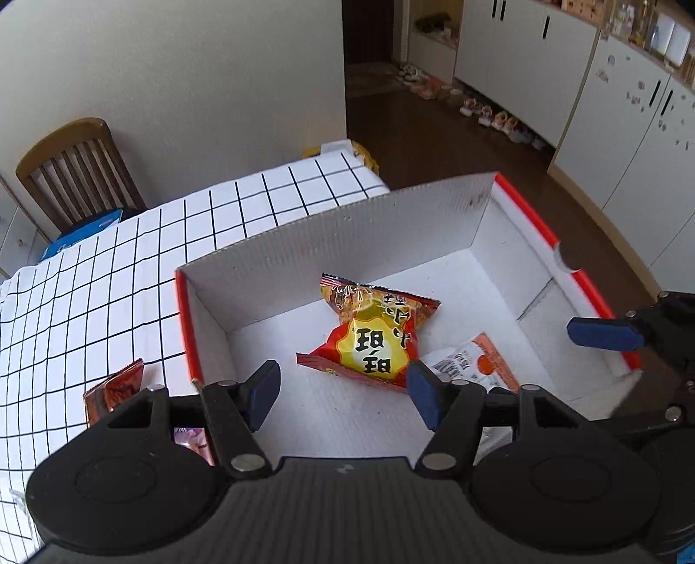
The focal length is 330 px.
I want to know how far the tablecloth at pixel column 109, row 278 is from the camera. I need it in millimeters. Close to 335 millimeters.
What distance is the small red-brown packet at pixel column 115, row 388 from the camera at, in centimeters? 22.0 centimeters.
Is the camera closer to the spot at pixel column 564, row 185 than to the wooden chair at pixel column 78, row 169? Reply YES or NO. NO.
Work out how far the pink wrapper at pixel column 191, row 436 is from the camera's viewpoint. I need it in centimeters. The camera is 23.6 centimeters from the pink wrapper at pixel column 191, row 436.
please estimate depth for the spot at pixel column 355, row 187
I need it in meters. That's 0.397 meters.
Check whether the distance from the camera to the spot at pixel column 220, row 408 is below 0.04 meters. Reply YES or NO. NO.
